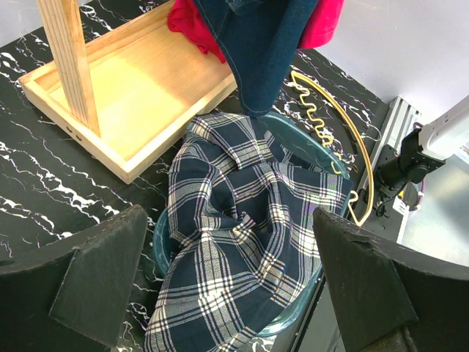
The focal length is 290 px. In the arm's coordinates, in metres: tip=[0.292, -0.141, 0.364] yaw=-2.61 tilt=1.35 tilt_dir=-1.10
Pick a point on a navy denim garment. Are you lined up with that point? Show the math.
Navy denim garment: at (256, 33)
Going straight down, the gripper lands at: (180, 274)
Gap right in the image ≈ 0.074 m
Gap up in the image ≈ 0.350 m
Image right, in the arm's axes = (cos(yaw), sin(yaw)) = (cos(-2.61), sin(-2.61)) = (-0.862, -0.507)
Image up, in the arm's axes = (-sin(yaw), cos(yaw)) = (0.507, -0.862)
Move = gap right × image right + gap up × image up = 0.074 × (-0.862, -0.507) + 0.350 × (0.507, -0.862) = (0.114, -0.339) m
Goal = tip + move = (0.292, -0.141) + (0.114, -0.339) = (0.406, -0.480) m
Length of the move = √(0.114² + (-0.339)²) = 0.358 m
Lined up (within 0.02 m)? 0.358 ≥ 0.02, so no
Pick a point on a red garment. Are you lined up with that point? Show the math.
Red garment: at (319, 28)
Going straight down, the gripper lands at: (180, 274)
Gap right in the image ≈ 0.146 m
Gap up in the image ≈ 0.319 m
Image right, in the arm's axes = (cos(yaw), sin(yaw)) = (cos(-2.61), sin(-2.61)) = (-0.862, -0.507)
Image up, in the arm's axes = (-sin(yaw), cos(yaw)) = (0.507, -0.862)
Move = gap right × image right + gap up × image up = 0.146 × (-0.862, -0.507) + 0.319 × (0.507, -0.862) = (0.036, -0.349) m
Goal = tip + move = (0.292, -0.141) + (0.036, -0.349) = (0.328, -0.490) m
Length of the move = √(0.036² + (-0.349)²) = 0.351 m
Lined up (within 0.02 m)? 0.351 ≥ 0.02, so no
